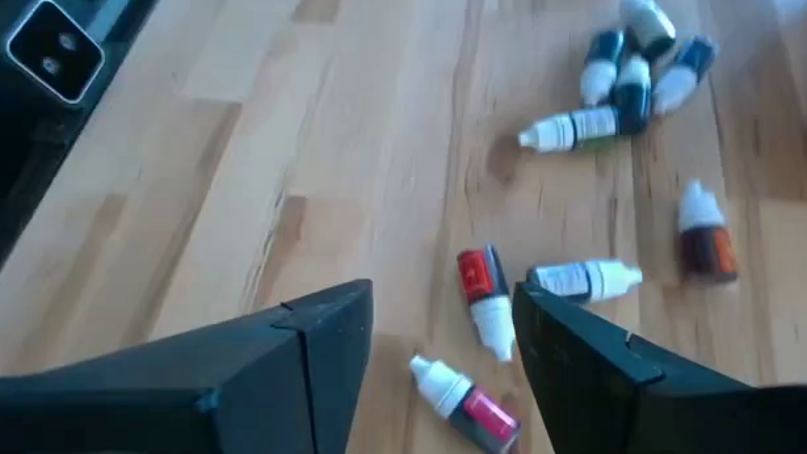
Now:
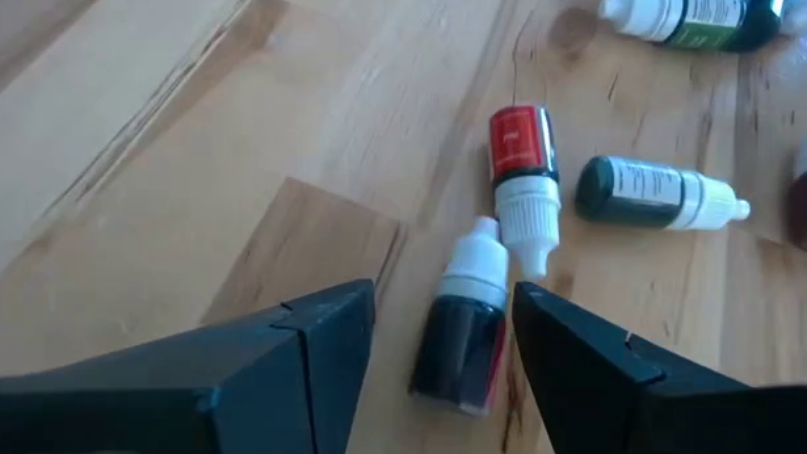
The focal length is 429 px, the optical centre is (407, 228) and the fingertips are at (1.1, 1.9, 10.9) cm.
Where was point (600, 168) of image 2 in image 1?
[533, 278]
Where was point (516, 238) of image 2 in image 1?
[489, 341]
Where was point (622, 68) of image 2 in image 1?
[545, 176]
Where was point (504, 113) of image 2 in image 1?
[464, 255]
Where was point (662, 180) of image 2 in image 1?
[572, 278]
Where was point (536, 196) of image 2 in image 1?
[494, 312]
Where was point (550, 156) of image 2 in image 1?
[498, 281]
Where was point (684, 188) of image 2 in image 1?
[589, 277]
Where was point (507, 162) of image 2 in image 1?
[472, 291]
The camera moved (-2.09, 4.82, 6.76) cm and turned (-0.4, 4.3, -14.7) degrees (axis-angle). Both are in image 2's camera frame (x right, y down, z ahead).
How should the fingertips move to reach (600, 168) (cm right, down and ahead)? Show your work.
Same point in image 1: (533, 278)
Lens distortion: small
Corrected for the turn = (533, 278) rotated by (0.4, -4.3, 14.7) degrees = (483, 300)
Parallax in y = 300 - 168 = 132 px
Pixels from centre = 300 - 228 = 72 px
Depth = (focal length × move down - pixels from centre × move ahead) / parallax = (429 × 4.82 - 72 × 6.76) / 132 = (2067.78 - 486.72) / 132 = 1581.06 / 132 = 12.0 cm
Right of the camera = (x - centre x) × depth / focal length = (600 - 407) × 12.0 / 429 = 5.4 cm
Down from the camera = (y - centre y) × depth / focal length = (168 - 228) × 12.0 / 429 = -1.7 cm
Offset = (right, down, depth) - fingertips = (5.4, -1.7, 12.0) - (1.1, 1.9, 10.9) = (4.3, -3.6, 1.1) cm
Between the fingers? no
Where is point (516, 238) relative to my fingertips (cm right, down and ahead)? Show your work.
Same point in image 1: (489, 341)
Lens distortion: small
Corrected for the turn = (489, 341) rotated by (0.4, -4.3, 14.7) degrees = (426, 350)
Parallax in y = 350 - 238 = 112 px
Pixels from centre = 350 - 228 = 122 px
Depth = (focal length × move down - pixels from centre × move ahead) / parallax = (429 × 4.82 - 122 × 6.76) / 112 = (2067.78 - 824.72) / 112 = 1243.06 / 112 = 11.1 cm
Right of the camera = (x - centre x) × depth / focal length = (516 - 407) × 11.1 / 429 = 2.8 cm
Down from the camera = (y - centre y) × depth / focal length = (238 - 228) × 11.1 / 429 = 0.3 cm
Offset = (right, down, depth) - fingertips = (2.8, 0.3, 11.1) - (1.1, 1.9, 10.9) = (1.7, -1.6, 0.2) cm
Between the fingers? maybe
